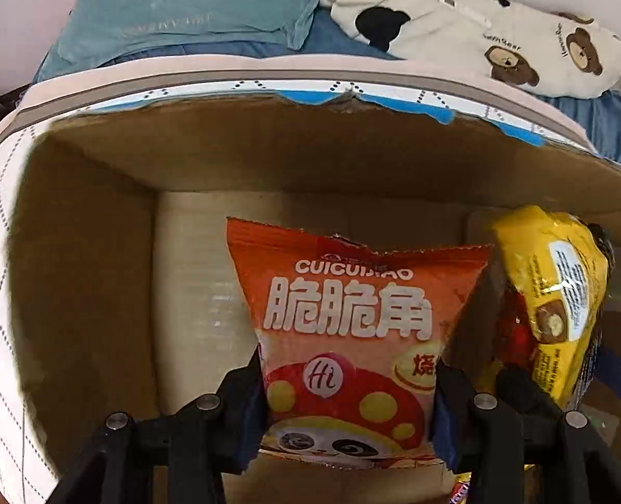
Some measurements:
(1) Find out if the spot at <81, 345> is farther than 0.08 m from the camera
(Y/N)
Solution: Y
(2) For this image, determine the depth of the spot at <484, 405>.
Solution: 0.070 m
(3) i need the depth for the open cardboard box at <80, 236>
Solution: 0.108 m
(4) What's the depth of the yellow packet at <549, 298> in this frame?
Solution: 0.090 m
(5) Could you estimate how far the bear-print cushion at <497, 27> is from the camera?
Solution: 0.588 m
